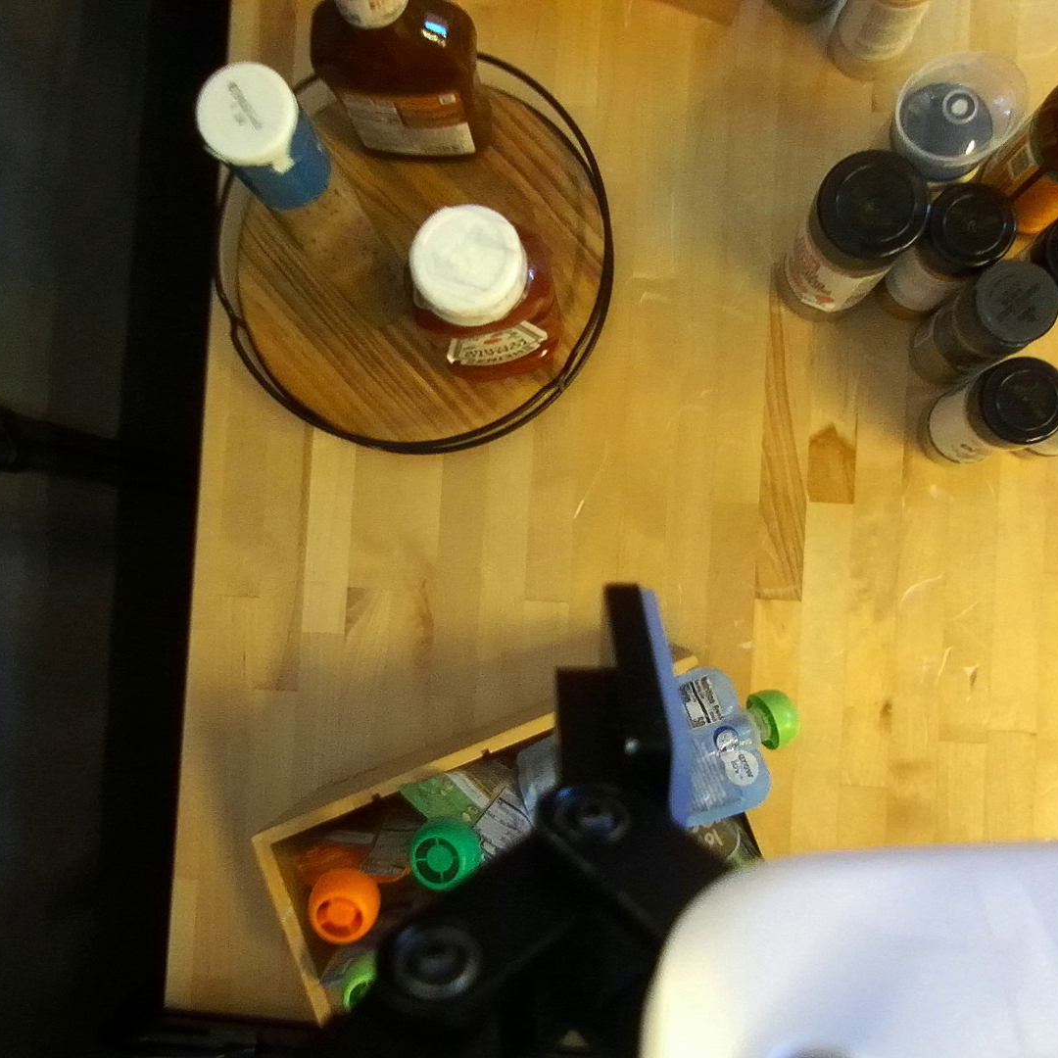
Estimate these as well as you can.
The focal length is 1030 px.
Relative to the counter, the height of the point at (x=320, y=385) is 2.5 cm.
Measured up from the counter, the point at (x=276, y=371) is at 2.4 cm.
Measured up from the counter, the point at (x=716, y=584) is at 0.0 cm.
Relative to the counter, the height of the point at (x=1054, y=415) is 11.0 cm.
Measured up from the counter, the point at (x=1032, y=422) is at 10.9 cm.
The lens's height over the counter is 64.1 cm.
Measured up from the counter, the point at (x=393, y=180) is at 2.7 cm.
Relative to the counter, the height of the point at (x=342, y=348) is 2.6 cm.
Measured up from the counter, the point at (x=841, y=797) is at 0.0 cm.
